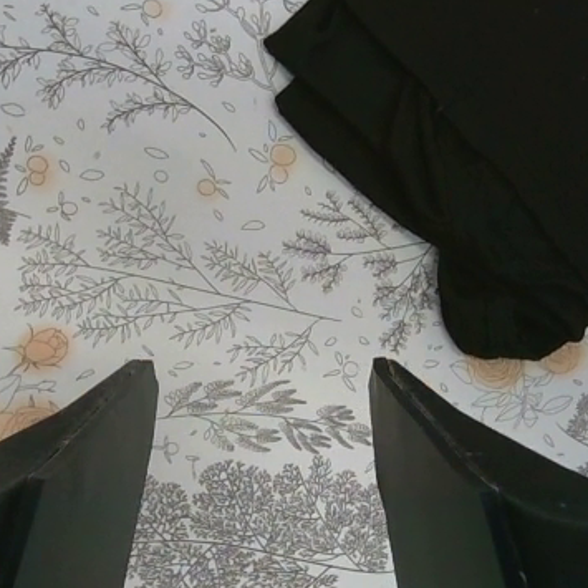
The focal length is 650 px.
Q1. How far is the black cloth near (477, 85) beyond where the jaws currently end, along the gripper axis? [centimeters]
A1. 21.3 cm along the approach axis.

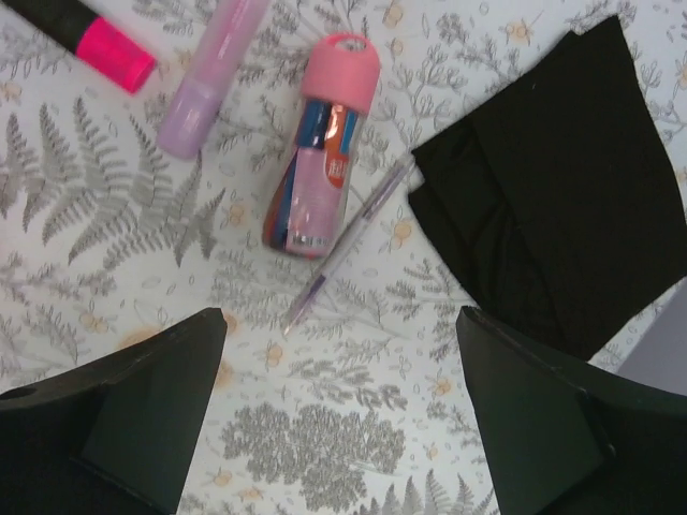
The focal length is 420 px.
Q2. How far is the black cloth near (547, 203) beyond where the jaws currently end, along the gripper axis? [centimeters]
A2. 14.6 cm along the approach axis.

